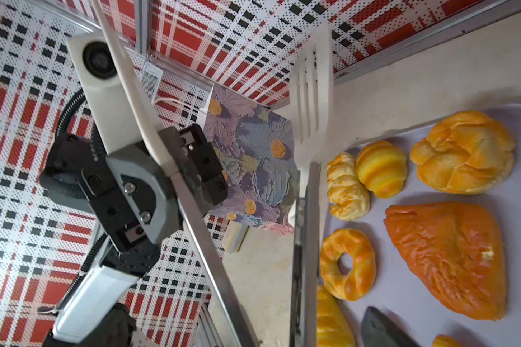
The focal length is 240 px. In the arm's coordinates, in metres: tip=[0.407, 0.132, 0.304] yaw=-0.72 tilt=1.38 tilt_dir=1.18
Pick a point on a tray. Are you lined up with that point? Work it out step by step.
Tray: pixel (507, 343)
Spot straight below the gripper: (313, 337)
Offset right in the image ≈ -0.004 m
Offset up in the image ≈ 0.018 m (measured in the arm's xy plane; from this camera angle, the point appears below the landing spot)
Image right, in the arm's axes = (cos(yaw), sin(yaw)) = (cos(-0.72), sin(-0.72)) = (0.752, -0.659)
Image up, in the arm's axes = (-sin(yaw), cos(yaw)) = (0.659, 0.752)
Move = offset right * image right + offset up * image up = -0.004 * (0.752, -0.659) + 0.018 * (0.659, 0.752) = (0.009, 0.016) m
Goal = tip + move = (0.407, 0.132) + (0.009, 0.016) = (0.416, 0.148) m
Length of the move = sqrt(0.009^2 + 0.016^2) = 0.018 m
Lined up (within 0.02 m)? 0.018 < 0.02, so yes
